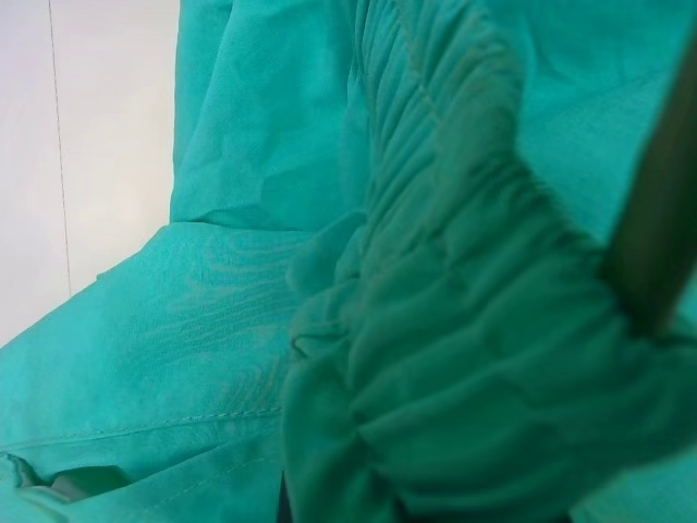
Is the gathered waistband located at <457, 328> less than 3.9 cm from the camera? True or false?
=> false
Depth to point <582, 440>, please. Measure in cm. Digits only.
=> 7
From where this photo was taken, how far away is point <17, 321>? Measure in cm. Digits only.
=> 23
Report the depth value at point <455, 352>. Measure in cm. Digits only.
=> 8
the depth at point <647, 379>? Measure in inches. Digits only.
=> 3
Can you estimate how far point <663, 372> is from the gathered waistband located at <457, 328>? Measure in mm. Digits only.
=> 36
